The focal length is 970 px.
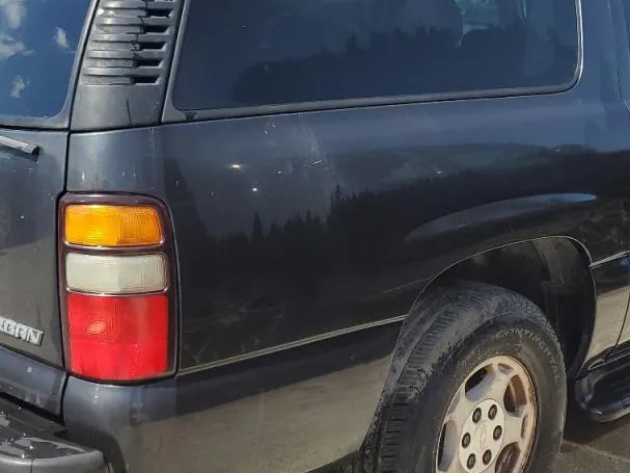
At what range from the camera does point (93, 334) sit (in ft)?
6.52

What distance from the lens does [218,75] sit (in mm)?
2074

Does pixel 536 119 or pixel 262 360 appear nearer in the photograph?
pixel 262 360

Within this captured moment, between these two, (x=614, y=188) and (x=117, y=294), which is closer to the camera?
(x=117, y=294)

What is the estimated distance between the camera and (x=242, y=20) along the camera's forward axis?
212 centimetres

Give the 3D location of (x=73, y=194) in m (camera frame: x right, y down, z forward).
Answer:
(-0.49, -0.08, 1.95)

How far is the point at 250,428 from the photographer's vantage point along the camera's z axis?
2168mm

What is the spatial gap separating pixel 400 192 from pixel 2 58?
3.17 ft

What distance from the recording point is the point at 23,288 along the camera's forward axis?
2.08 m

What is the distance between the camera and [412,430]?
2514 mm

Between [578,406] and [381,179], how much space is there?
1.31 m

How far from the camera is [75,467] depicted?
1964 millimetres

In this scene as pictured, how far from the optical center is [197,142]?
201 cm

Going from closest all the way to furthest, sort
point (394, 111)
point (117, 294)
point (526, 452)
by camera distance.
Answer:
point (117, 294) → point (394, 111) → point (526, 452)

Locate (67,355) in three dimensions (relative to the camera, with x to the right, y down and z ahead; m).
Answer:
(-0.51, 0.25, 2.03)

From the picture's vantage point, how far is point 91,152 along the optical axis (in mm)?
1939

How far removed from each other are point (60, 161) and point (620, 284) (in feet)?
6.14

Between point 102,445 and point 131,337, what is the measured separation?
23 cm

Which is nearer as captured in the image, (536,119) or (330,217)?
(330,217)

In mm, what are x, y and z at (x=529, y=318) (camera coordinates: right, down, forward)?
(612, 232, 2775)

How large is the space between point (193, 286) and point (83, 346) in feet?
0.84

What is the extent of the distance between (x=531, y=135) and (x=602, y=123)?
1.16 feet

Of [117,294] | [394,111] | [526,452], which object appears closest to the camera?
[117,294]
